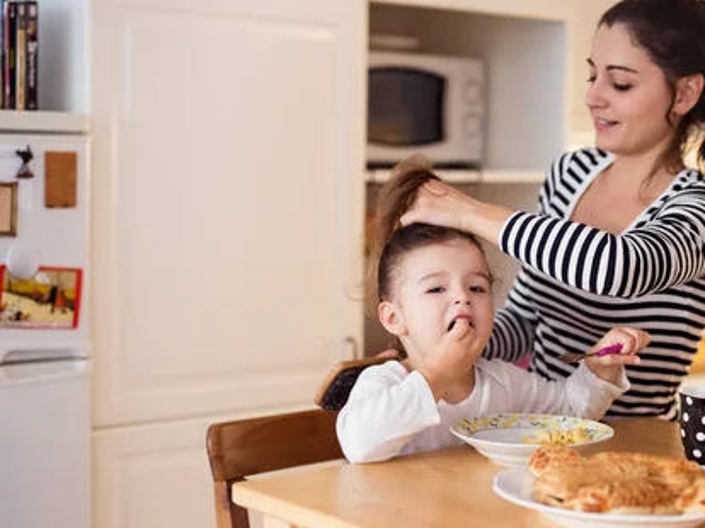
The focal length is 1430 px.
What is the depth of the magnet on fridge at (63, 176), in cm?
269.7
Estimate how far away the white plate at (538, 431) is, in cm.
180.8
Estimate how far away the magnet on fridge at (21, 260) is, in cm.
268.8
